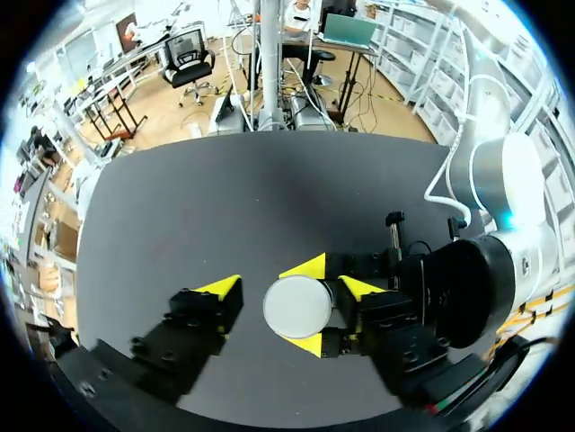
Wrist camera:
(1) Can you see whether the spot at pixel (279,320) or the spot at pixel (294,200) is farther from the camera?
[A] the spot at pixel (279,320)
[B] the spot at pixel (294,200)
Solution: B
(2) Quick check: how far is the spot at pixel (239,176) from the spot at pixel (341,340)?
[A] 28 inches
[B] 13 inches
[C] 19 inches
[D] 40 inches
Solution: B
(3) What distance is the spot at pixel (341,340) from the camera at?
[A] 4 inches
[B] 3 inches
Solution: A
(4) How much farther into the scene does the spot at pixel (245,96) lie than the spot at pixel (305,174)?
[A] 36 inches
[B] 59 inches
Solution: B
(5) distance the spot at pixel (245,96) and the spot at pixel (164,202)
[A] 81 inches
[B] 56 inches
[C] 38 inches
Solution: A
